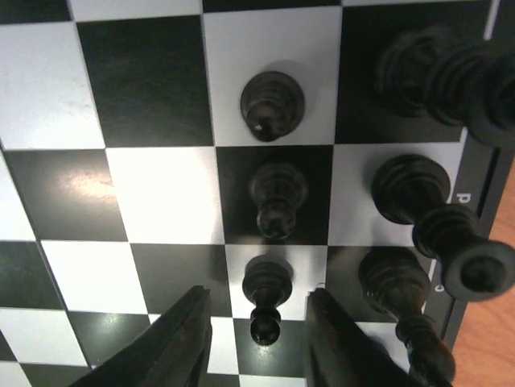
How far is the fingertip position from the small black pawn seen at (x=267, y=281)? 0.7 centimeters
